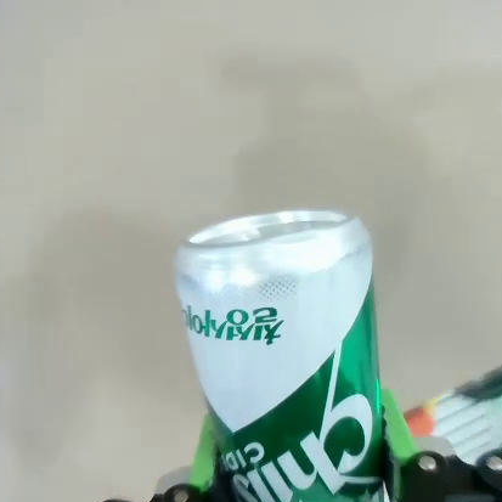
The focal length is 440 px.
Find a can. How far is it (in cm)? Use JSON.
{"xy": [275, 292], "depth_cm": 9.3}
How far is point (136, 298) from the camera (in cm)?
28.6
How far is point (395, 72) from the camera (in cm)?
24.7
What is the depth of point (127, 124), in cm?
24.0
